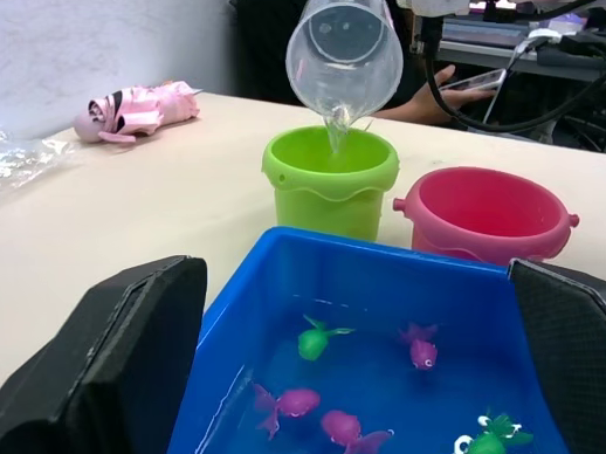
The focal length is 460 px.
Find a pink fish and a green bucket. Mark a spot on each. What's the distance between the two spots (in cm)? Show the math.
Pink fish: at (422, 352), depth ≈ 27.5 cm
Green bucket: at (329, 193), depth ≈ 33.6 cm
Offset in the image plane ≈ 11.8 cm
Depth offset = 33.6 - 27.5 = 6.1 cm
Distance = √(offset in the image plane² + depth offset²) = √(11.8² + 6.1²) = 13.3 cm
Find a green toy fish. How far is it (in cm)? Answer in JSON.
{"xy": [484, 452], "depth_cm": 22.0}
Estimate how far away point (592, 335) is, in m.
0.070
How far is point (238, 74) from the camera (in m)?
0.947
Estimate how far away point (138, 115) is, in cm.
59.7
